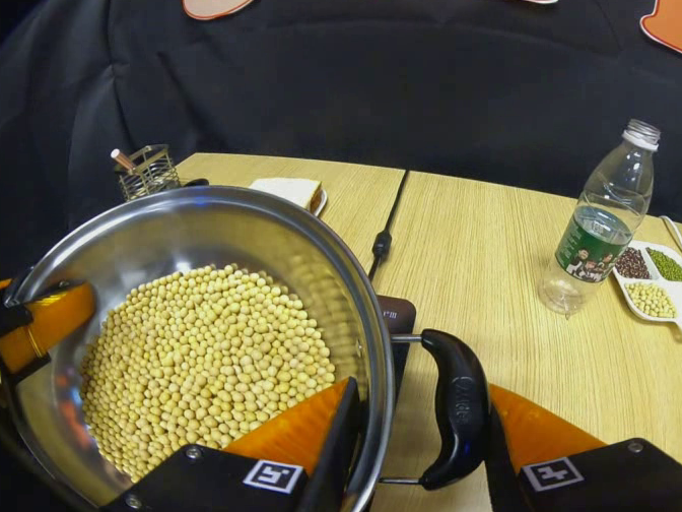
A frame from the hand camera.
In the actual world, the surface at (403, 488) is how far from the surface at (305, 445)? Answer in a sentence.
Going straight from the surface at (403, 488) to the surface at (305, 445) covers 15.9 cm.

depth from camera for the surface at (670, 140)
Answer in a sentence.
Measured from the camera, the surface at (670, 140) is 33.7 cm away.

Give me the depth of the surface at (561, 122). Answer in a sentence.
The surface at (561, 122) appears at a camera distance of 42.4 cm.

Report the depth value at the surface at (541, 101). Answer in a sentence.
The camera sees the surface at (541, 101) at a depth of 41.2 cm.

